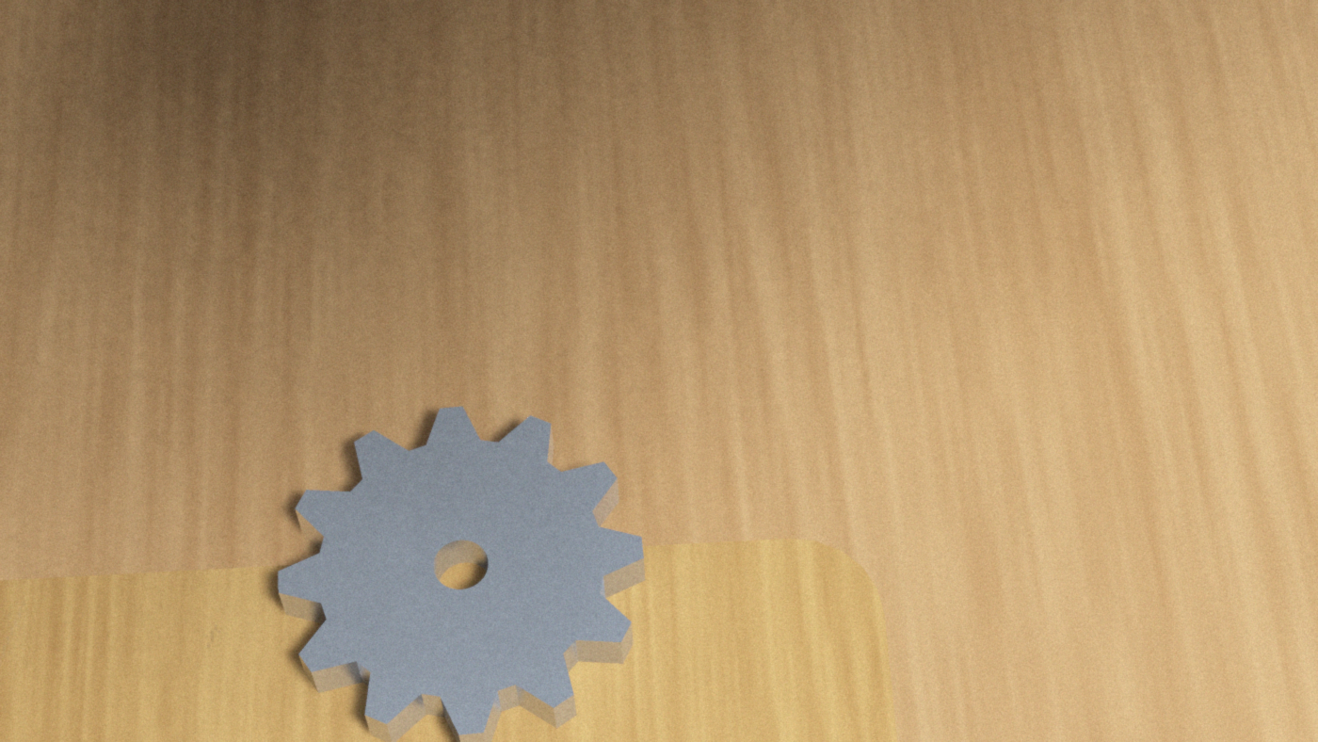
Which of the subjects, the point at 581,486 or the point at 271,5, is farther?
the point at 271,5

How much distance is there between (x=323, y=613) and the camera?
0.361 m

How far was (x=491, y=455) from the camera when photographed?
14.55 inches

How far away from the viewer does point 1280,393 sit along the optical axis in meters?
0.380

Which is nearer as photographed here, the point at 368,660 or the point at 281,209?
the point at 368,660

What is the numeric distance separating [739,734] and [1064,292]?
3.44 inches

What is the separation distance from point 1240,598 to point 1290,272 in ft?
0.184

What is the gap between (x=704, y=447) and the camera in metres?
0.378

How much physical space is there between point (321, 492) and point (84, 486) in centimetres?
3.7

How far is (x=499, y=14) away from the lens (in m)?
0.420

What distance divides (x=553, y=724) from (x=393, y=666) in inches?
0.92

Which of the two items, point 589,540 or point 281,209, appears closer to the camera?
point 589,540

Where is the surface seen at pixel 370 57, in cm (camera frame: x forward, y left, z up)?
(41.6, 4.6, 5.0)

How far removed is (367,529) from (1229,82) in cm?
15.5

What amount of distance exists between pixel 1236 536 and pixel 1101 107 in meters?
0.077

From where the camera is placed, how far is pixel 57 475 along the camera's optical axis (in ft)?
1.240

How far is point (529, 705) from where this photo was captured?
1.164 feet

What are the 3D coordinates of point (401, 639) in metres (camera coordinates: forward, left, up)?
(0.355, 0.035, -0.037)

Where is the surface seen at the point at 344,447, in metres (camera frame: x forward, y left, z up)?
(0.379, 0.046, -0.011)

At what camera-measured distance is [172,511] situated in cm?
37.5

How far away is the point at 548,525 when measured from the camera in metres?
0.364
